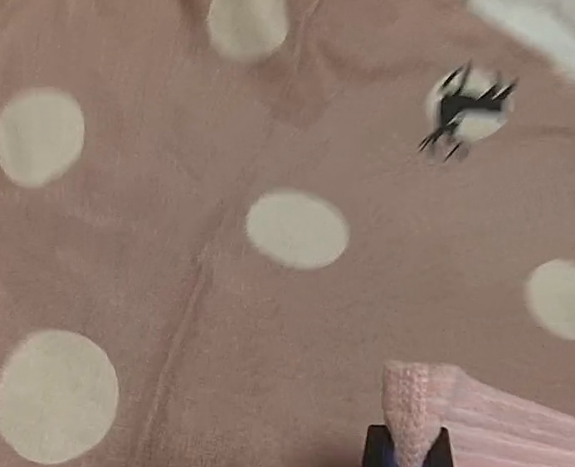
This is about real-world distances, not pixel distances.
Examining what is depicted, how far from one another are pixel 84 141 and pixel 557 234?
0.361 meters

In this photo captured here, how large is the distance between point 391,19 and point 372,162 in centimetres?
14.1

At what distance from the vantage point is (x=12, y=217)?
0.295 meters

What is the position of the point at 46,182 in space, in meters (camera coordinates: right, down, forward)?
(-0.165, -0.039, 0.319)

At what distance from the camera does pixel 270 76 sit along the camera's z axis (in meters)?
0.385

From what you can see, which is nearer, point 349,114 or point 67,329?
point 67,329

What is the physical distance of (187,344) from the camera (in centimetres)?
26.1

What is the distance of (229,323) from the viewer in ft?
0.904

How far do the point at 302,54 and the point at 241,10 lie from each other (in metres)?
0.061

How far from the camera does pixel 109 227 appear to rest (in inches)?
11.98

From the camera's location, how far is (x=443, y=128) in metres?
0.391

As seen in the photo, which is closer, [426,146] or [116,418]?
[116,418]

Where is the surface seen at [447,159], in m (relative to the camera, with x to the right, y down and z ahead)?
(0.123, -0.060, 0.385)

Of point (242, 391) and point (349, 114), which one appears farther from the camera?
point (349, 114)

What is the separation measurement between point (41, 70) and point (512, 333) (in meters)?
0.384

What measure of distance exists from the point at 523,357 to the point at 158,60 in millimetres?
336

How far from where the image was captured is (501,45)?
0.428 m

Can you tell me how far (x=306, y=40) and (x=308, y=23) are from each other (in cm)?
1.5

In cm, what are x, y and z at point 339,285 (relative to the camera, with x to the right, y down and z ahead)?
(3.2, 3.2, 30.8)

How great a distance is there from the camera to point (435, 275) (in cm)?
32.6

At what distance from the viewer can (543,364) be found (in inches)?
11.46

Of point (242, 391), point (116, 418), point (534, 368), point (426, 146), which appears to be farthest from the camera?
point (426, 146)

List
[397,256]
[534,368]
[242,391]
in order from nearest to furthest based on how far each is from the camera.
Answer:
[242,391], [534,368], [397,256]
